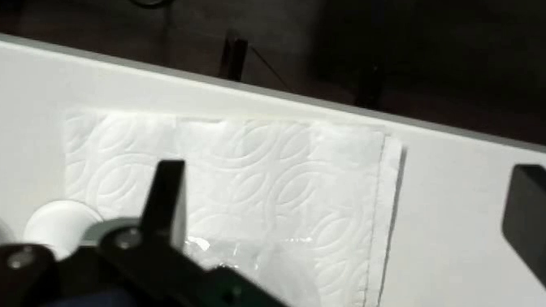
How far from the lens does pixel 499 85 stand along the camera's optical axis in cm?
125.9

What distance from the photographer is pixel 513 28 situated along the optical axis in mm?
1232

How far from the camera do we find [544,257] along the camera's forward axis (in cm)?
14.7

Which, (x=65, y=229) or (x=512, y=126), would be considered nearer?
(x=65, y=229)

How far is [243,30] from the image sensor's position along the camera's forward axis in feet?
3.861

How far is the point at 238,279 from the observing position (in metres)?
0.097

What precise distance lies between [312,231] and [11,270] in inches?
11.48

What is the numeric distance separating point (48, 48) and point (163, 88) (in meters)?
0.075

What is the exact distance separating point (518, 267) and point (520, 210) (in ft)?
0.931

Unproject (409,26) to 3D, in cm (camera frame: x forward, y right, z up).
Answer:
(120.8, 27.2, 25.7)

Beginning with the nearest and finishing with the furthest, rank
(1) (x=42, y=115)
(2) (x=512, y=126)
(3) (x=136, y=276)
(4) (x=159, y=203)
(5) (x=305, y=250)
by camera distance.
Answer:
(3) (x=136, y=276) < (4) (x=159, y=203) < (1) (x=42, y=115) < (5) (x=305, y=250) < (2) (x=512, y=126)

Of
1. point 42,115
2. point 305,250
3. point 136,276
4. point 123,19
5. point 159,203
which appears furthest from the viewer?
point 123,19

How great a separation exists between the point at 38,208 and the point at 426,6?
3.312 feet

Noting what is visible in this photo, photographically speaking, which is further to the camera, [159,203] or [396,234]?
[396,234]

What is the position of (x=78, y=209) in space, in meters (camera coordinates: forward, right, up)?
(0.365, -0.121, -0.034)

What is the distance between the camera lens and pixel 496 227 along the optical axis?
409 mm

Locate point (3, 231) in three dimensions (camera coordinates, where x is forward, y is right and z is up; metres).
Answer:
(0.357, -0.165, -0.048)

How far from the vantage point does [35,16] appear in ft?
3.700

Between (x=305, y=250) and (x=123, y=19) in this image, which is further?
(x=123, y=19)

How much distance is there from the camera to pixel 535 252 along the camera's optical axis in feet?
0.497

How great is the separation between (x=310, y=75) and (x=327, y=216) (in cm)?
85.2

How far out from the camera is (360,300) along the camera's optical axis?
388 millimetres

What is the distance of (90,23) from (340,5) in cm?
49.6
